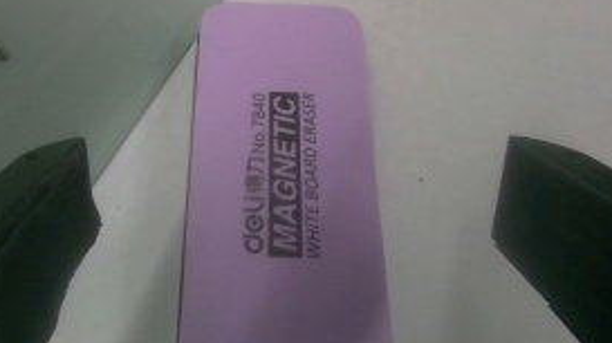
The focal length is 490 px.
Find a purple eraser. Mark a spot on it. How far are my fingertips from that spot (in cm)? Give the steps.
Where the fingertips would meet: pixel (288, 162), depth ~ 11.4 cm
Purple eraser: pixel (283, 337), depth ~ 11.4 cm
Forward = object depth - fingertip depth = 11.4 - 11.4 = 0.0 cm
Right of the fingertips ~ -0.1 cm
Down from the fingertips ~ 4.1 cm
Total distance = sqrt(forward**2 + right**2 + down**2) = sqrt(0.0**2 + (-0.1)**2 + 4.1**2) = 4.1 cm
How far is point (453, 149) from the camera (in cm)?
16.6
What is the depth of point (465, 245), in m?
0.15
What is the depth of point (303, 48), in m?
0.15
